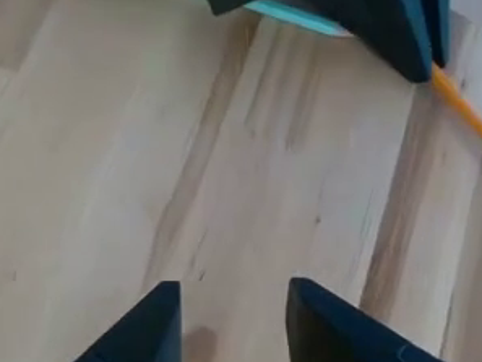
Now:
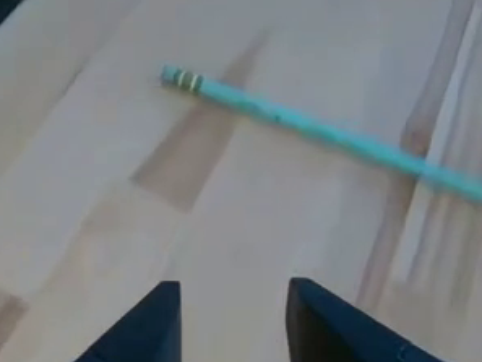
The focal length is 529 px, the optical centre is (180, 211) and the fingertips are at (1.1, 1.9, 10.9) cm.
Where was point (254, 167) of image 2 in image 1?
[86, 19]
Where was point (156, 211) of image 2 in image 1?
out of view
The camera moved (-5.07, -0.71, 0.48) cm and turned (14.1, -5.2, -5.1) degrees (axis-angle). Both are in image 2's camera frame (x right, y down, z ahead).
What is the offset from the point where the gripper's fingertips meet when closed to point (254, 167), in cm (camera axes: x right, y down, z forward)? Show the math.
In image 1: (86, 19)
Lens distortion: small
Without the rotation = (86, 19) rotated by (-14.1, 5.2, 5.1) degrees = (150, 153)
Shift in x = 150 - 254 = -104 px
Pixels from centre = 150 - 180 = -30 px
Depth = (focal length · move right - pixels from centre · move ahead) / shift = (529 · (-5.07) - (-30) · 0.48) / (-104) = (-2682.03 - (-14.4)) / (-104) = -2667.63 / (-104) = 25.7 cm
Right of the camera = (x - centre x) · depth / focal length = (254 - 180) · 25.7 / 529 = 3.6 cm
Down from the camera = (y - centre y) · depth / focal length = (167 - 211) · 25.7 / 529 = -2.1 cm
From the fingertips = (right, down, depth) - fingertips = (3.6, -2.1, 25.7) - (1.1, 1.9, 10.9) = (2.5, -4.0, 14.8) cm
Would closing now pinch that exact spot? no
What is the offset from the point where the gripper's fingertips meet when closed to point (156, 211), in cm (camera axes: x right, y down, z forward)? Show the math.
In image 1: out of view, so can't triangulate
Depth ≈ 23.5 cm
Right of the camera = (x - centre x) · depth / focal length = (156 - 180) · 23.5 / 529 = -1.1 cm
Down from the camera = (y - centre y) · depth / focal length = (211 - 211) · 23.5 / 529 = 0.0 cm
From the fingertips = (right, down, depth) - fingertips = (-1.1, 0.0, 23.5) - (1.1, 1.9, 10.9) = (-2.2, -1.9, 12.6) cm
Would closing now pinch that exact spot? no
